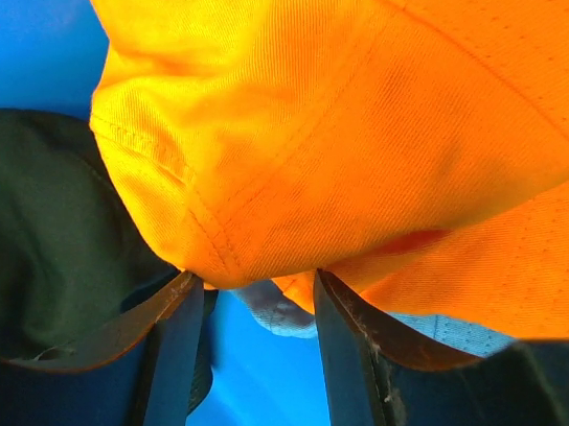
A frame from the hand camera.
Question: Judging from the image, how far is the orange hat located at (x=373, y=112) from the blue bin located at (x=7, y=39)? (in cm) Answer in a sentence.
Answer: The distance separating the orange hat located at (x=373, y=112) and the blue bin located at (x=7, y=39) is roughly 14.1 centimetres.

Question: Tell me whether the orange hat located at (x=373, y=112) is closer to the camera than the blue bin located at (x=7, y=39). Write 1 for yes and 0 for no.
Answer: 1

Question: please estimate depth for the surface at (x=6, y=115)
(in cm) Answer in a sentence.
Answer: The range from the camera to the surface at (x=6, y=115) is 16.0 centimetres.

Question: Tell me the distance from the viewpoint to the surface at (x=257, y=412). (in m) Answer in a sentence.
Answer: Relative to the camera, the surface at (x=257, y=412) sits at a depth of 0.291 metres.

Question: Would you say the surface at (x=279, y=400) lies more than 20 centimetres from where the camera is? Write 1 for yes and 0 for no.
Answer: 1

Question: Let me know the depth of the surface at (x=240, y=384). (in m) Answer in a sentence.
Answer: The depth of the surface at (x=240, y=384) is 0.295 metres.

